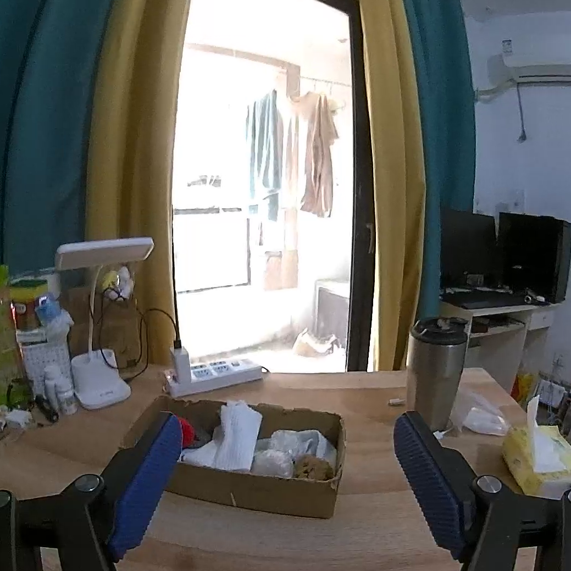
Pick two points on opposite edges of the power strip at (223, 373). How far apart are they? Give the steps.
Physical size: about 19.0 cm
Edge pixels: (165, 385), (261, 366)
Apparent size = sqrt((261 - 165)^2 + (385 - 366)^2) = 98 px
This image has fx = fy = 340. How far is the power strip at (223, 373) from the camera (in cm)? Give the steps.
Depth = focal length * physical size / apparent size = 340 * 19.0 / 98 = 65.9 cm
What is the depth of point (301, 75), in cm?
181.8
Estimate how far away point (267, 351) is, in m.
2.617
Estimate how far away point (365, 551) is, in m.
0.279
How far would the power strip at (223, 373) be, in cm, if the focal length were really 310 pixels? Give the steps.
Depth = focal length * physical size / apparent size = 310 * 19.0 / 98 = 60.1 cm
